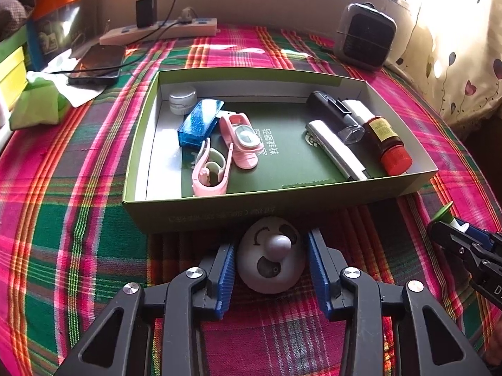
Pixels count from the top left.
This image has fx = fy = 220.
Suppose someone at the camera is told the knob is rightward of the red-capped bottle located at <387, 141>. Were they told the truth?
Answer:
No
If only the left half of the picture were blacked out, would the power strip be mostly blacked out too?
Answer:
Yes
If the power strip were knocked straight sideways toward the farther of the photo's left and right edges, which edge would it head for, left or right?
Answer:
Right
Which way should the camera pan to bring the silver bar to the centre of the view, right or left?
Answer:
Right
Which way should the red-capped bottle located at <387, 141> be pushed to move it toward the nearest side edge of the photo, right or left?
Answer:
Right
